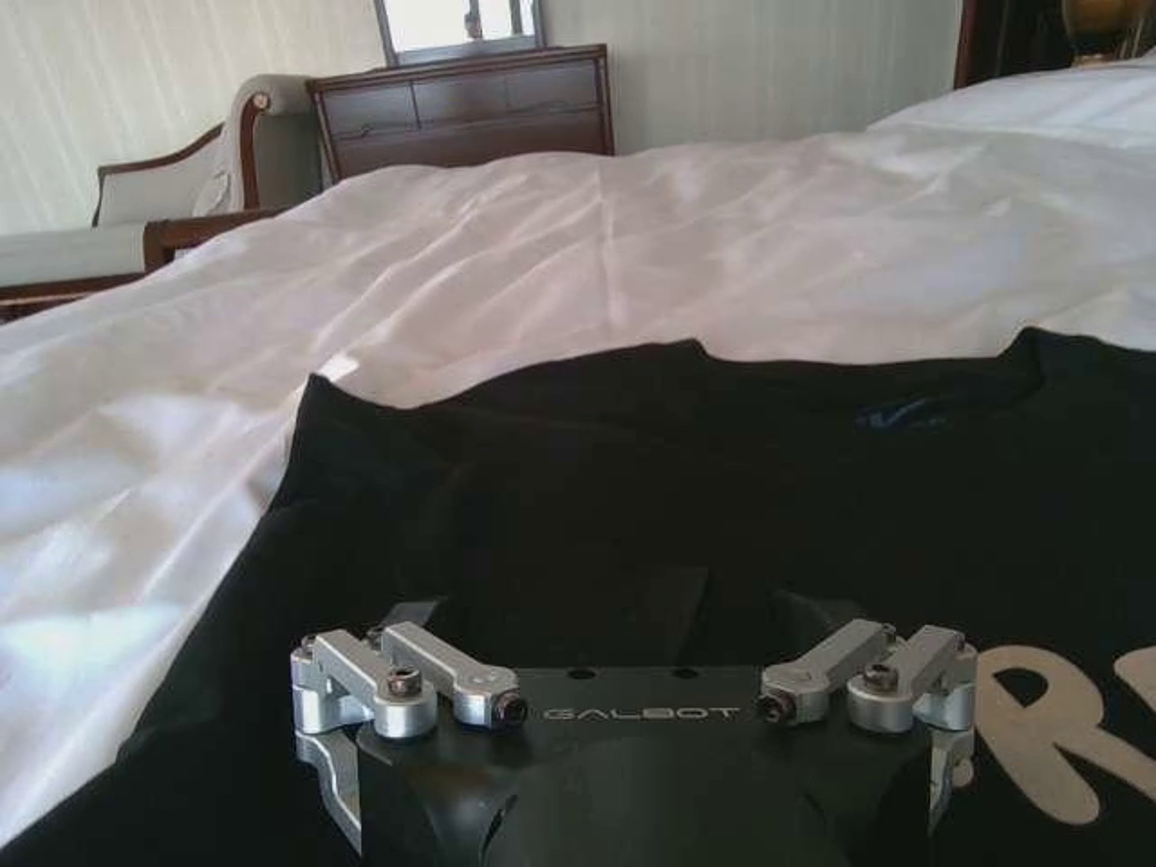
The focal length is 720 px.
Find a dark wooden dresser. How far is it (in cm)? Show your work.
Pixel: (479, 109)
Opposite edges: (322, 125), (609, 98)
Size in pixels = sqrt((609 - 322)**2 + (125 - 98)**2) = 288 px
Actual size ~ 108.6 cm
Distance from the camera = focal length * actual size / size in pixels = 720 * 108.6 / 288 = 271.5 cm
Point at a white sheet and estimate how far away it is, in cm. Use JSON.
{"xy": [949, 226], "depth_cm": 54.7}
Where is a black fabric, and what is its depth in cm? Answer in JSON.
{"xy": [616, 506], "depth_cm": 24.3}
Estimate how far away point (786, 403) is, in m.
0.30
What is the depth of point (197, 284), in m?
0.60
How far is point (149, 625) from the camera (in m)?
0.21
